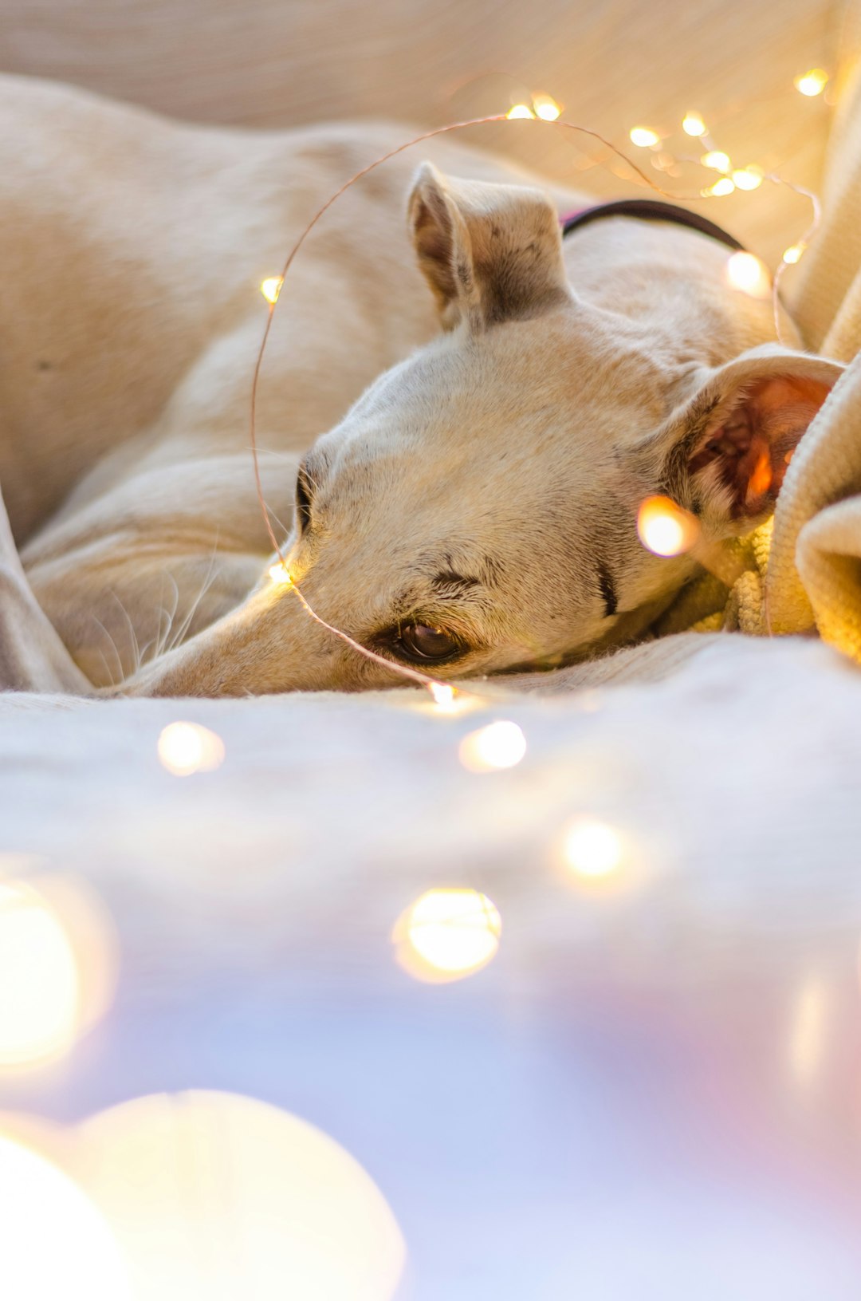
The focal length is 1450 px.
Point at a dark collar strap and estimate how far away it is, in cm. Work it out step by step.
Location: (649, 214)
Edge pixels: (562, 218), (743, 245)
Size in the image = √((743 - 562)² + (245 - 218)²) = 183 px
Actual size ≈ 7.5 cm
Distance from the camera = focal length · actual size / size in the image = 1450 · 7.5 / 183 = 59.4 cm
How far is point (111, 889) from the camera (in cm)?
30.8
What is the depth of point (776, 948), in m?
0.29
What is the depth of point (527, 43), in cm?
70.4
